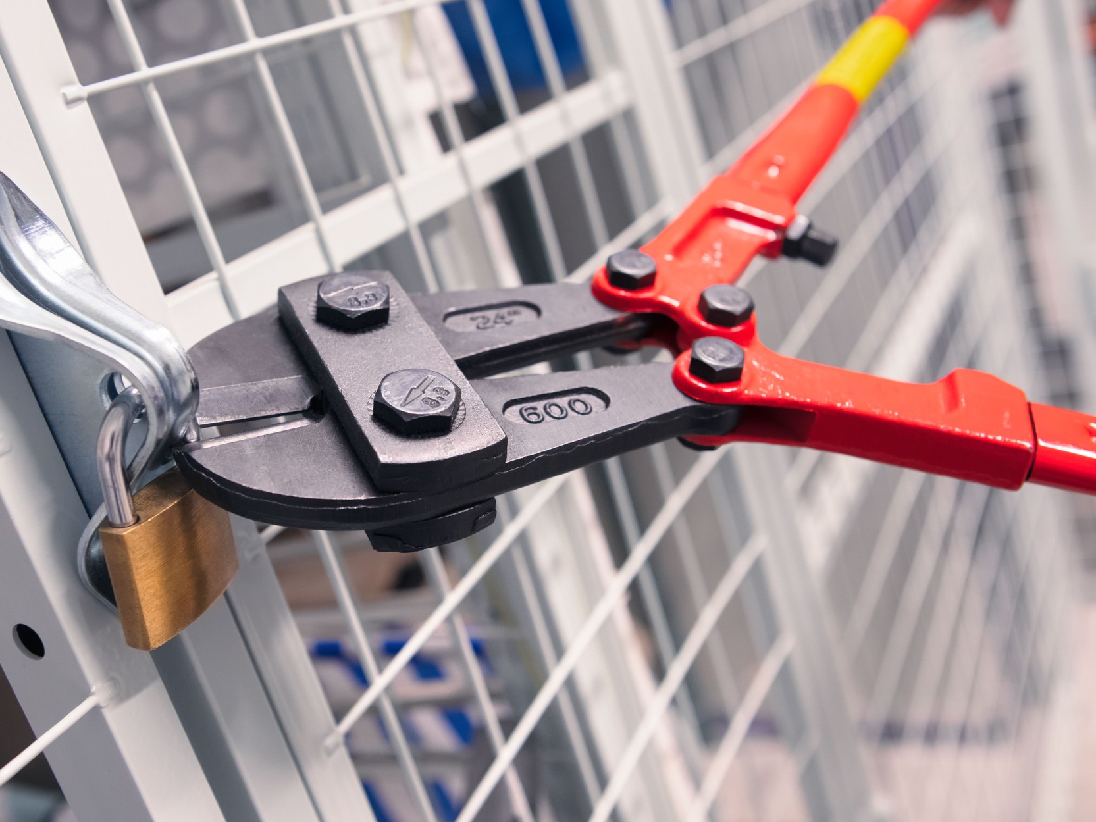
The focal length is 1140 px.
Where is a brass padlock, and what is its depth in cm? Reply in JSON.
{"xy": [158, 544], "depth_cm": 27.8}
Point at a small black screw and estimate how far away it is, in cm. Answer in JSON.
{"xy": [417, 401], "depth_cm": 28.8}
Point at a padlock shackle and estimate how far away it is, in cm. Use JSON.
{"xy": [116, 457], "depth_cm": 26.7}
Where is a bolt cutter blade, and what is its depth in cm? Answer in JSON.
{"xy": [520, 409], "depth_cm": 31.6}
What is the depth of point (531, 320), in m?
0.368
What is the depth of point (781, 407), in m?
0.336
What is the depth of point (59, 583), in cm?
28.9
